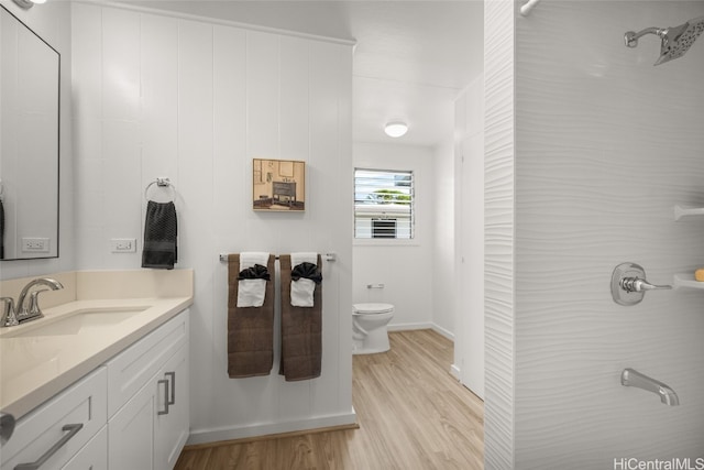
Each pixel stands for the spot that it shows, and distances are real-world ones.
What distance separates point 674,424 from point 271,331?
1.74 metres

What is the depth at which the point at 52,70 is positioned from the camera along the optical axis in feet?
4.96

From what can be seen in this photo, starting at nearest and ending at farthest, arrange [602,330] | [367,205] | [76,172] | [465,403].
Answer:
[602,330]
[76,172]
[465,403]
[367,205]

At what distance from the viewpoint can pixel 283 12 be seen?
5.87ft

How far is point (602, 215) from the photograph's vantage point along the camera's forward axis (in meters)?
0.88

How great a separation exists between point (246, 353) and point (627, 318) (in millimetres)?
1740

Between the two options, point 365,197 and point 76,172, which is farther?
point 365,197

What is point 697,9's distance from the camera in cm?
97

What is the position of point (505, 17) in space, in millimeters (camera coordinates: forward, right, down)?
(824, 416, -591)

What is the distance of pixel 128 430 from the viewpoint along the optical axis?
3.59ft

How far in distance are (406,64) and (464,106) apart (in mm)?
725

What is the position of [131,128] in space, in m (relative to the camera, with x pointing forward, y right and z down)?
(1.74, -1.27, -0.61)

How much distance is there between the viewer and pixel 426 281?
422cm

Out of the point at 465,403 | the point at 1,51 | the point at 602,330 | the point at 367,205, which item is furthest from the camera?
the point at 367,205

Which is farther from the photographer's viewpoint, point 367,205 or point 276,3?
point 367,205

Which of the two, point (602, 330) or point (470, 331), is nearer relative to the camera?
point (602, 330)

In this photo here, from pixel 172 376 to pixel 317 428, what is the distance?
0.97 metres

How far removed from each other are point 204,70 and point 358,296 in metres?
2.91

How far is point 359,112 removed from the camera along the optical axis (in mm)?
3172

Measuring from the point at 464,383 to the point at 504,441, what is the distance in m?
1.98

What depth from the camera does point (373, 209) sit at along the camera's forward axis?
4.08 meters

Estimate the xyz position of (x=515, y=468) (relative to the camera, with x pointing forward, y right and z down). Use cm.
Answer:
(80, 43, 62)

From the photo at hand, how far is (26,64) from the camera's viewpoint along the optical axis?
1.37 meters
